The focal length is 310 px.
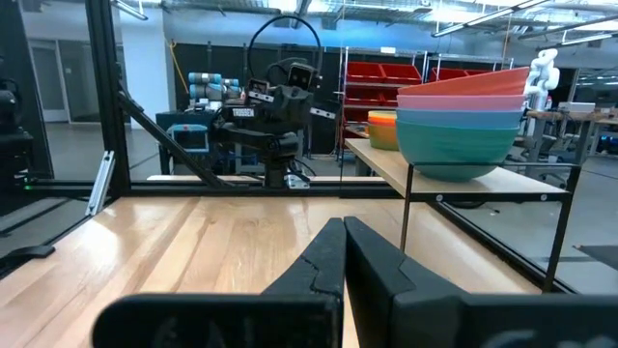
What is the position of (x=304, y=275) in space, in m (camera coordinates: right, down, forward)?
(-0.001, 0.020, 0.065)

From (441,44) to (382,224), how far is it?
17.054 ft

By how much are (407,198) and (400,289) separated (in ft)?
1.02

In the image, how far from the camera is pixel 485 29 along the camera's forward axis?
16.168 feet

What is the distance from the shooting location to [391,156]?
55.5 centimetres

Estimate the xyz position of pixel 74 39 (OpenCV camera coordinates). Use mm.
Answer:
(-3333, -1948, 4418)

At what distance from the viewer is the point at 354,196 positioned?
78.1 centimetres

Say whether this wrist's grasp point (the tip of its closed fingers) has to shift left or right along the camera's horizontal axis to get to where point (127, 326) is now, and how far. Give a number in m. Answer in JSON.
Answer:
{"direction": "left", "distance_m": 0.032}

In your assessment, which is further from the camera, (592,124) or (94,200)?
(592,124)

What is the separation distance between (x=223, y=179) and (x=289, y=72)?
1.207ft

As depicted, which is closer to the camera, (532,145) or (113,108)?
(113,108)

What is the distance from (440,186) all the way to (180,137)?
258.3 centimetres

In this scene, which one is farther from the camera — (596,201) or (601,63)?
(601,63)

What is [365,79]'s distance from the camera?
4.46m

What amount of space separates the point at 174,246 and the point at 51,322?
0.618 ft

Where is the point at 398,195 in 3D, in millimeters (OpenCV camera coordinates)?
(224, 49, 790)

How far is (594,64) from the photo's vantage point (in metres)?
4.87

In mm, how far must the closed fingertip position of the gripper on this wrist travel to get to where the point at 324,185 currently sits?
714

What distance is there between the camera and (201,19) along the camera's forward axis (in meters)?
4.74

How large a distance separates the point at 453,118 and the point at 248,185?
552 millimetres

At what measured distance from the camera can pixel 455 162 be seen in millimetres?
363

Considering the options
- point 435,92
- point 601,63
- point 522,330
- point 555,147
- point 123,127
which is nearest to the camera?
point 522,330

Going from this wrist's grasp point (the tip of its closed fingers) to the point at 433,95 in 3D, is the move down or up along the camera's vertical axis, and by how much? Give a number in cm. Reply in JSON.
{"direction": "up", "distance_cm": 11.1}

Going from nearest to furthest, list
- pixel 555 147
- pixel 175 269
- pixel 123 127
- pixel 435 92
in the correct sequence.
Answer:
pixel 435 92
pixel 175 269
pixel 123 127
pixel 555 147

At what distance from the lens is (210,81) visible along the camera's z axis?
2.66 m

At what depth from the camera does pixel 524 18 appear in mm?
4839

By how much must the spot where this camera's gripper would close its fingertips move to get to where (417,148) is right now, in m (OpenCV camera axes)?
(0.124, -0.053, 0.281)
